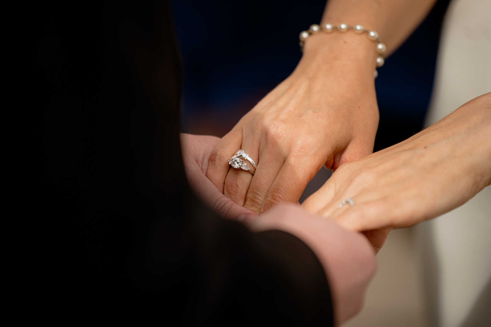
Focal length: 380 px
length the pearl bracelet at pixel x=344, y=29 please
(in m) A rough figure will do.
Maybe 0.07 metres.
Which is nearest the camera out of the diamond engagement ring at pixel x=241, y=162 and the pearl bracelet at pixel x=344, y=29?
The diamond engagement ring, I think.
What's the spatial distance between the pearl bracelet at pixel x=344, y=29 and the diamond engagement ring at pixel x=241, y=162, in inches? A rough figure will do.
It comes to 5 inches.
